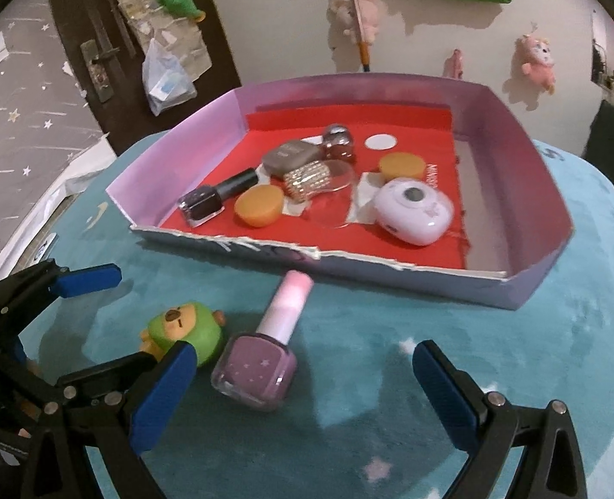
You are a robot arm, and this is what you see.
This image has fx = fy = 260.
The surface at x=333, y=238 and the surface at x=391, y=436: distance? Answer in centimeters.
Roughly 12 cm in a straight line.

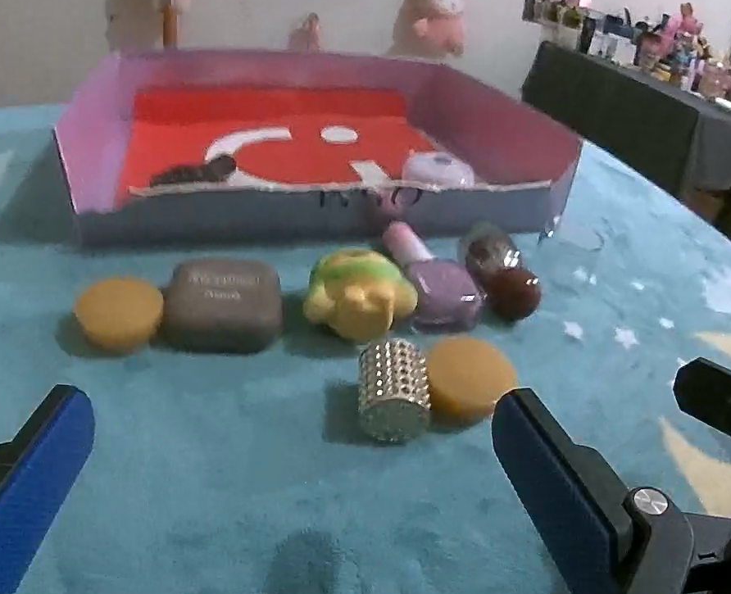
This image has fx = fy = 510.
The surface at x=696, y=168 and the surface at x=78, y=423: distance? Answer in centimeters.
Roughly 134 cm in a straight line.

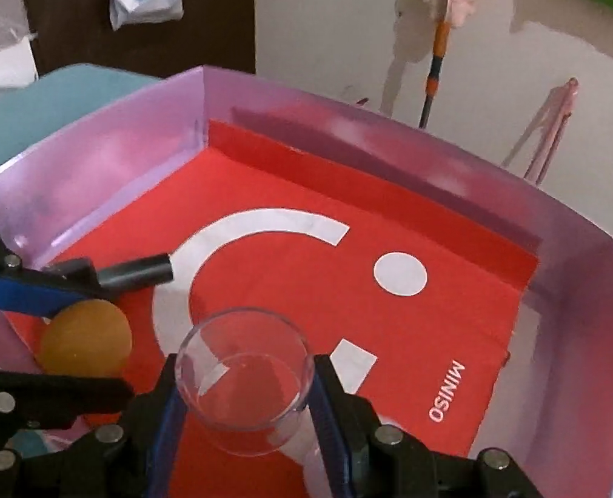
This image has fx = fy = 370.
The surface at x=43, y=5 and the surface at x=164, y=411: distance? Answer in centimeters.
Roughly 91 cm in a straight line.

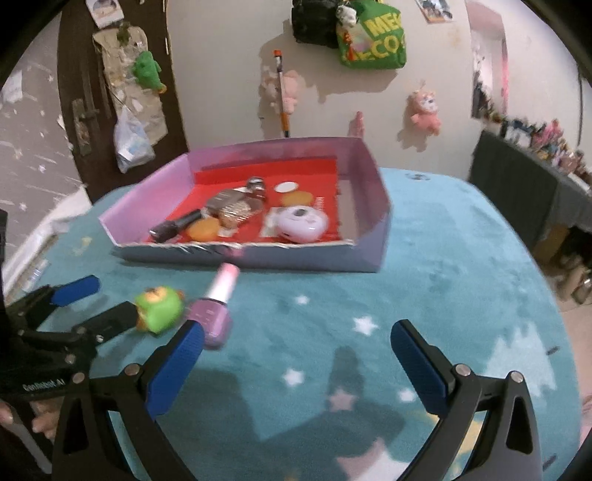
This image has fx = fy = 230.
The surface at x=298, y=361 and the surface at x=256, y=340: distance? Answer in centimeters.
Roughly 3 cm in a straight line.

